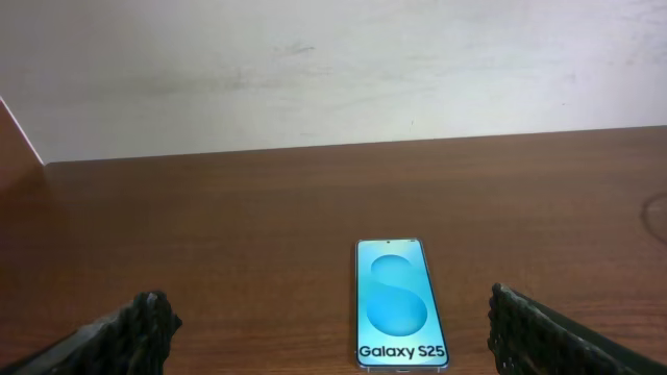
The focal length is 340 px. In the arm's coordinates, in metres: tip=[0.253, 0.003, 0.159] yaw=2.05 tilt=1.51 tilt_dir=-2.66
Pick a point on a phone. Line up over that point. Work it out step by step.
Phone: pixel (401, 347)
Going straight down, the gripper lands: below the picture
Gap right in the picture: about 0.042 m
Gap up in the picture: about 0.099 m
Picture right, in the arm's axes = (cos(yaw), sin(yaw)) = (cos(2.05), sin(2.05)) = (-0.461, 0.887)
Picture up, in the arm's axes = (-sin(yaw), cos(yaw)) = (-0.887, -0.461)
Move = gap right * picture right + gap up * picture up = 0.042 * (-0.461, 0.887) + 0.099 * (-0.887, -0.461) = (-0.107, -0.008) m
New position = tip + move = (0.253, 0.003) + (-0.107, -0.008) = (0.146, -0.005) m
Distance to move = sqrt((-0.107)^2 + (-0.008)^2) = 0.107 m
Lined up to begin with (within 0.02 m)? 0.107 >= 0.02, so no
